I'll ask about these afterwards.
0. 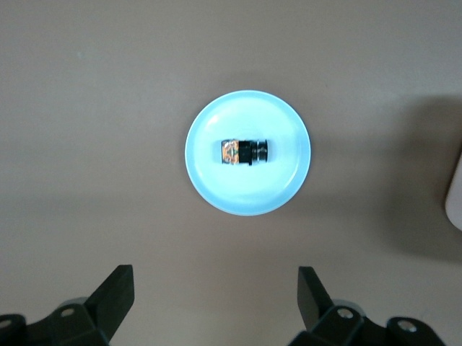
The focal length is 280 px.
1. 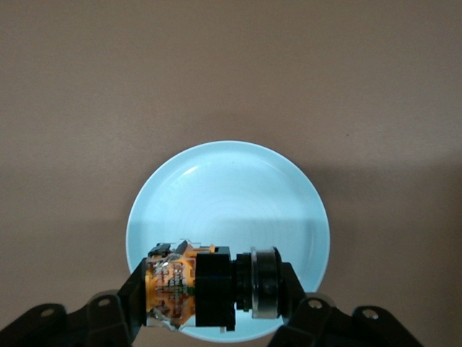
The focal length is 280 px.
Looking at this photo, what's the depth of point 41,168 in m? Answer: about 0.265 m
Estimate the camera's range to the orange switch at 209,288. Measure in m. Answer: about 0.129 m
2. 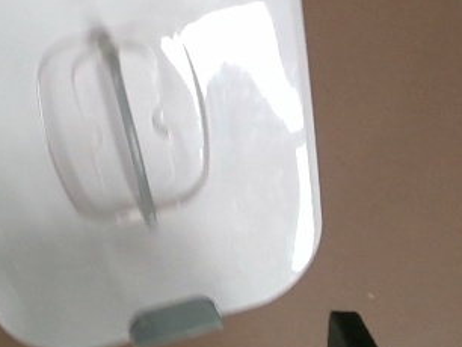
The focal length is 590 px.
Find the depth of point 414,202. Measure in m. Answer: about 0.628 m
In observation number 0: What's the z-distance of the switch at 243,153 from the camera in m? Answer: about 0.404 m
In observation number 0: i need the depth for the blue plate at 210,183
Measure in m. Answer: about 0.438 m
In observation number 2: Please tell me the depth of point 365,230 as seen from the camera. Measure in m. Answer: about 0.627 m
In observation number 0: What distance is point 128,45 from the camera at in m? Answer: about 0.409 m
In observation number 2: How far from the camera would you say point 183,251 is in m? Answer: about 0.400 m
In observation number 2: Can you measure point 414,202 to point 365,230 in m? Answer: about 0.058 m
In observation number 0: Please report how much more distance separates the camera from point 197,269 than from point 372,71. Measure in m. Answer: about 0.066 m
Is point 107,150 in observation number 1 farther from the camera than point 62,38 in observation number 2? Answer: no
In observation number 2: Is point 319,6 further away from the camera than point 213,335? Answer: no
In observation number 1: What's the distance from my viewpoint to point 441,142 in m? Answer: about 0.279 m
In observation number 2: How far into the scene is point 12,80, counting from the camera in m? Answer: about 0.322 m
